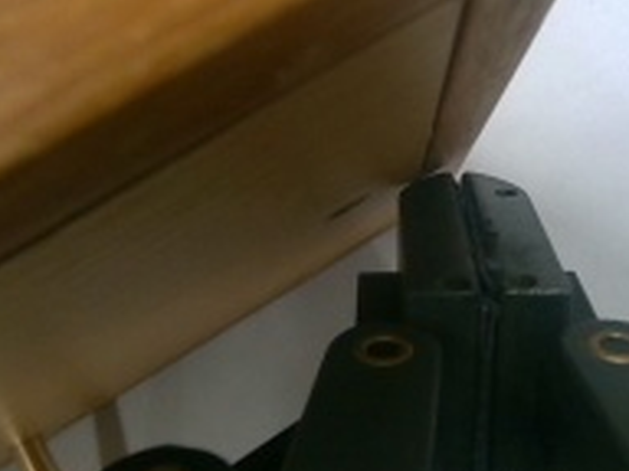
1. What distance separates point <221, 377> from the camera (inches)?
5.8in.
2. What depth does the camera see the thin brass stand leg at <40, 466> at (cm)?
14.6cm.
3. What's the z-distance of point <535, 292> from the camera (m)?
0.072m.
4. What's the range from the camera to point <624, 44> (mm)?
151mm.
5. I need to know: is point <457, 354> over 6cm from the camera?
Yes.
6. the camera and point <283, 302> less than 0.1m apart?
No.
